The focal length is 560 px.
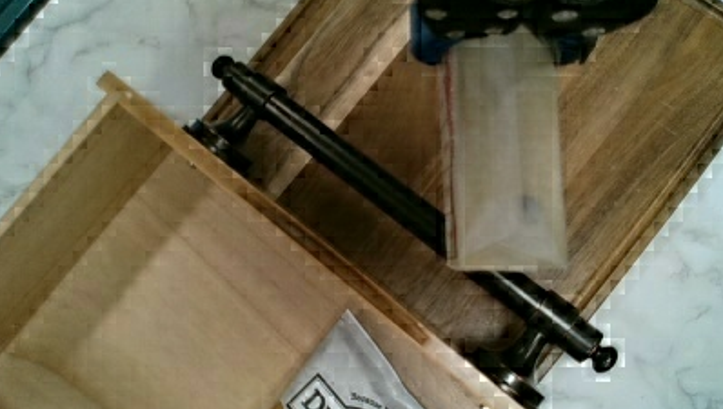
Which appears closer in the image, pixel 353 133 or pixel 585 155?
pixel 585 155

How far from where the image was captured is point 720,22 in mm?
393

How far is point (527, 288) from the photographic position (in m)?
0.315

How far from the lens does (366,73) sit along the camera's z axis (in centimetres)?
42.9

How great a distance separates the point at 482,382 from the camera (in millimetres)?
296

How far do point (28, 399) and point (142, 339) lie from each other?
0.301 feet

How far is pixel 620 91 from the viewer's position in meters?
0.394

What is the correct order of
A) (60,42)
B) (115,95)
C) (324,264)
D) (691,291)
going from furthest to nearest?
(60,42) → (691,291) → (115,95) → (324,264)

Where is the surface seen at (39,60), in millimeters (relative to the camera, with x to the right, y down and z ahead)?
(-278, -124, 493)

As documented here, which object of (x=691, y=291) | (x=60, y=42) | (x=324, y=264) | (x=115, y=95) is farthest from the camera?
(x=60, y=42)

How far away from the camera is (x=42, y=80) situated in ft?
1.603

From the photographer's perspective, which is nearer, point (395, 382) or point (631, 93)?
point (395, 382)

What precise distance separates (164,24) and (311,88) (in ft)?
0.495

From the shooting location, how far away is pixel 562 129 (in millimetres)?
396

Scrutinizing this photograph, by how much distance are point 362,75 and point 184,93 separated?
0.496 feet

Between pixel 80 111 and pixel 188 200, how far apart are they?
141mm

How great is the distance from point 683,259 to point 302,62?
0.313 meters

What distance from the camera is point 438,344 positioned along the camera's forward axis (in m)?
0.299

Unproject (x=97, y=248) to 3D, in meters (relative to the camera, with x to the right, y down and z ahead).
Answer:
(-0.195, 0.032, 0.423)

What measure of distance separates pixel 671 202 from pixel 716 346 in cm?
10.1

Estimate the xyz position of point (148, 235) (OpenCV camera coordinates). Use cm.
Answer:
(-15.7, 2.3, 42.0)

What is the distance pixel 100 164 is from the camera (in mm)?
373
